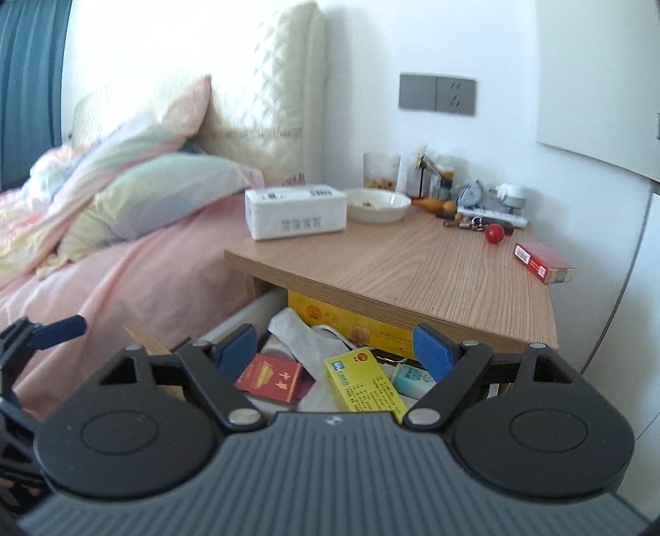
[request] The point at (x=222, y=143) and the point at (x=143, y=426): which one is nearer to the camera? Tell me briefly.
[reply] The point at (x=143, y=426) is closer to the camera.
[request] So is the point at (x=416, y=374) further from the camera than 19 centimetres, would you say? Return a boolean.
[reply] True
[request] For this image, determine the depth of the point at (x=195, y=121). Tell me briefly.
[reply] Looks like 66.7 centimetres.
[request] Please compare the point at (x=273, y=258) and the point at (x=483, y=302) and say which is nearer to the camera. Tell me briefly.
[reply] The point at (x=483, y=302).
[request] I want to know how far the point at (x=178, y=242) is from the camera. Tell me briefly.
[reply] 44.7 centimetres from the camera.
[request] Judging from the image, how far is the point at (x=273, y=258) from the point at (x=483, y=302)? Tell me briefly.
[reply] Straight line: 24.1 centimetres.
